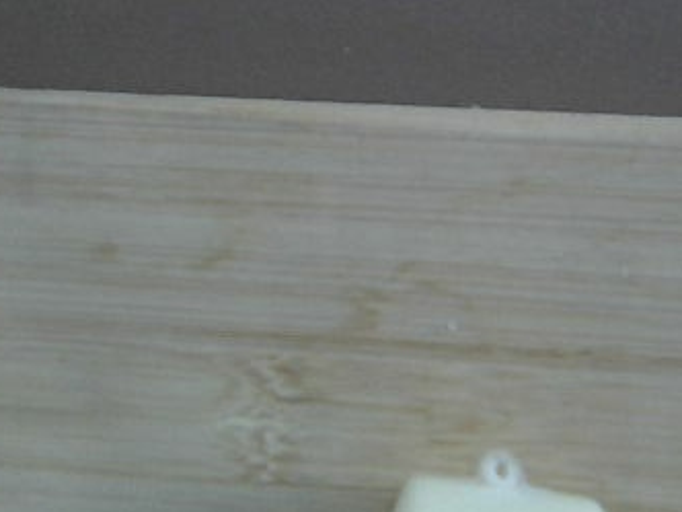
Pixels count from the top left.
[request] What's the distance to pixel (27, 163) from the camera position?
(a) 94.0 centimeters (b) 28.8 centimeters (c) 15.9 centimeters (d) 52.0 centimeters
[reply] c
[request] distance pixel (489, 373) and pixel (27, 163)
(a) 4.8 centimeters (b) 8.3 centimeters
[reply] b
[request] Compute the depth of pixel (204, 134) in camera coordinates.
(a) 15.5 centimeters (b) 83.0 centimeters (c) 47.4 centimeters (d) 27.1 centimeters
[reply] a
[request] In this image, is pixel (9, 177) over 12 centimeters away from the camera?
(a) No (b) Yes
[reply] b
